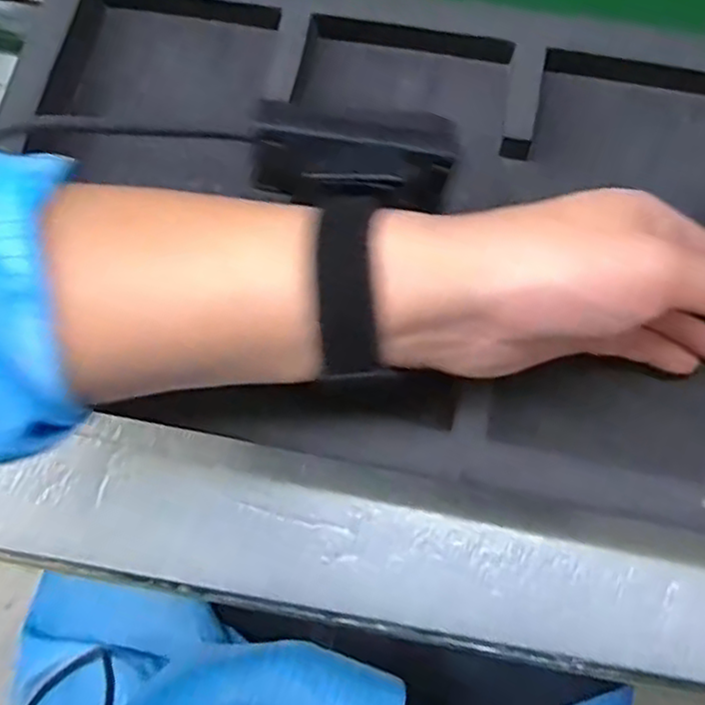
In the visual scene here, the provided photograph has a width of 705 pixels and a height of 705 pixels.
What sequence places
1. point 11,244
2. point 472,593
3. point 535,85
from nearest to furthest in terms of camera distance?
point 11,244 < point 535,85 < point 472,593

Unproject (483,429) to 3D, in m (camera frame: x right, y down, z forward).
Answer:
(0.056, 0.030, 0.294)

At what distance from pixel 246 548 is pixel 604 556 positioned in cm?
20.1

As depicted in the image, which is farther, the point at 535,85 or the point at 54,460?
the point at 54,460

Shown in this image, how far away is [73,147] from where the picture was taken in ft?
1.131

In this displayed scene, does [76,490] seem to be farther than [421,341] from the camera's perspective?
Yes

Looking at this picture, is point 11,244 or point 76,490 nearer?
point 11,244

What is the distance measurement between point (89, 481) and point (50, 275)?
0.262m

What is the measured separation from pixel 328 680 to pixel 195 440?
152 mm

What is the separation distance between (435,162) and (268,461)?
9.98 inches

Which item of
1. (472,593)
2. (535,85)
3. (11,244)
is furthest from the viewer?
(472,593)

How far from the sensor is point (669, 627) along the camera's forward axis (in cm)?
39.5

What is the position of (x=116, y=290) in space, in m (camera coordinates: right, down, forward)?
(-0.068, -0.020, 0.208)

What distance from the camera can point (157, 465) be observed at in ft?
1.441

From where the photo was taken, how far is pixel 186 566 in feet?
1.402

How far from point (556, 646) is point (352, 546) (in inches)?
4.81

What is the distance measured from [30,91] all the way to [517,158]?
238mm

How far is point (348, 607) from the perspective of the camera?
41.7cm

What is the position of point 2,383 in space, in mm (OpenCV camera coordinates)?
(-97, 6, 208)

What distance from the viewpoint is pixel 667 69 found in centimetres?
30.6

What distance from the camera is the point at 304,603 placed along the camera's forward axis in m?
0.419

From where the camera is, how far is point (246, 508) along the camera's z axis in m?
0.427

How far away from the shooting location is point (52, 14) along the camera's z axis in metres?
0.332
